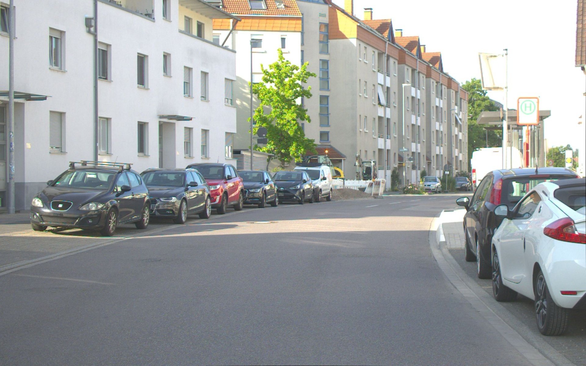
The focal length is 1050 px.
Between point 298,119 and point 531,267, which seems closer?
point 531,267

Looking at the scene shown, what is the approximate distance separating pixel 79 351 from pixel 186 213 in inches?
740

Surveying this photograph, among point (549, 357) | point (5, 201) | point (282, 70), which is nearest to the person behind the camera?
point (549, 357)

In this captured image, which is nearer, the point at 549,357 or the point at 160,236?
the point at 549,357

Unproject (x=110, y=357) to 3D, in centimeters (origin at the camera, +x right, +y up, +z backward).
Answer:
(-141, -138, -813)

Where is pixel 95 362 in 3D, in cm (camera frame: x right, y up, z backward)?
(-151, -140, -805)

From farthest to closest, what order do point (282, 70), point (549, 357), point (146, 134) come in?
point (282, 70) → point (146, 134) → point (549, 357)

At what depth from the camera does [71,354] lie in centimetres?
832

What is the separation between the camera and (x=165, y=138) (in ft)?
144

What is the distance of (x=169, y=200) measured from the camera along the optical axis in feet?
88.0

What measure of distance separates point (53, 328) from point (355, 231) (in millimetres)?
14081

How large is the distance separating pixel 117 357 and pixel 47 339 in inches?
41.4

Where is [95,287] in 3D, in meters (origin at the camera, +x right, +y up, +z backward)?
(-2.39, -1.32, -12.80)

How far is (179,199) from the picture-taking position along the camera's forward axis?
88.3ft

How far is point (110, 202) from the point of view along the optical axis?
72.5 ft

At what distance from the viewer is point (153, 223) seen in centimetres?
2489

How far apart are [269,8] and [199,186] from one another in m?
49.7

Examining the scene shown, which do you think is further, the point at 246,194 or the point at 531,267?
the point at 246,194

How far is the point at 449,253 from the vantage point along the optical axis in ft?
59.8

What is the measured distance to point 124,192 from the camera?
74.7 feet

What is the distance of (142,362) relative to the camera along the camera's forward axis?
794 cm

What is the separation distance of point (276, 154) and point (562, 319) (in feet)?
176

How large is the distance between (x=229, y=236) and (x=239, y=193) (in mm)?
12131
